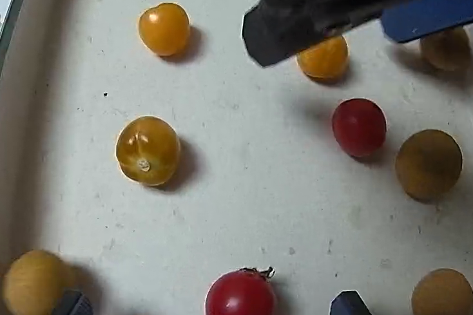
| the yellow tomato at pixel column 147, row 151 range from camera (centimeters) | 13.1 |
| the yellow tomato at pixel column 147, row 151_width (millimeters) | 22 |
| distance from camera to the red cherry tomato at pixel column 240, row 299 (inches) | 4.6 |
